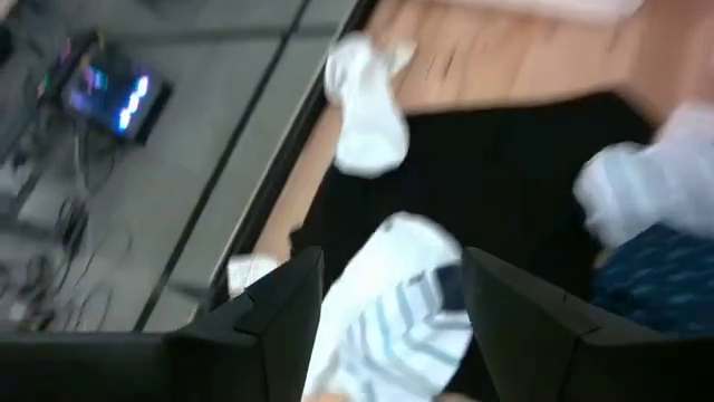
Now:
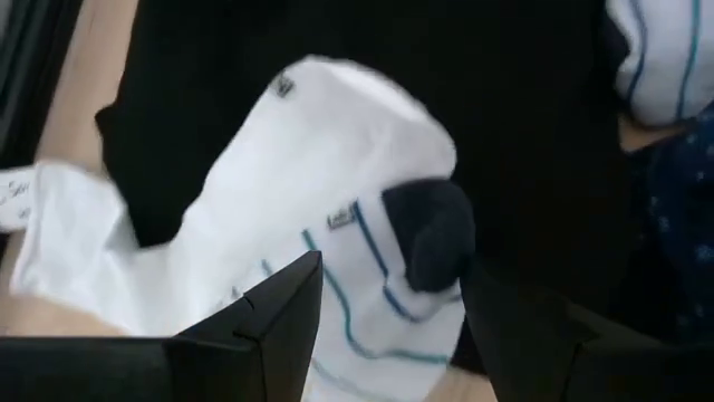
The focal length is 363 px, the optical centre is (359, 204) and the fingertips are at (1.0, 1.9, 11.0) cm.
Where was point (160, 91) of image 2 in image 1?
[330, 224]
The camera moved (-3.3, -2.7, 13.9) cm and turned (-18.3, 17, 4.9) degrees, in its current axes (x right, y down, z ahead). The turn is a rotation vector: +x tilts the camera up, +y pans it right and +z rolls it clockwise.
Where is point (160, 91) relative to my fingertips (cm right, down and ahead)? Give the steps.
In image 1: (330, 224)
Lens distortion: small
With the camera's turn undone = (330, 224) rotated by (18.3, -17, -4.9) degrees = (208, 110)
Parallax in x = 208 − 160 = 48 px
Pixels from centre = 208 − 359 = -151 px
Depth = (focal length × move right − pixels from centre × move ahead) ÷ parallax = (363 × (-3.3) − (-151) × 13.9) ÷ 48 = (-1197.9 − (-2098.9)) ÷ 48 = 901 ÷ 48 = 18.8 cm
Right of the camera ≈ -10.5 cm
Down from the camera ≈ -5.9 cm
Offset = (right, down, depth) − fingertips = (-10.5, -5.9, 18.8) − (1.0, 1.9, 11.0) = (-11.5, -7.8, 7.8) cm
Between the fingers? no
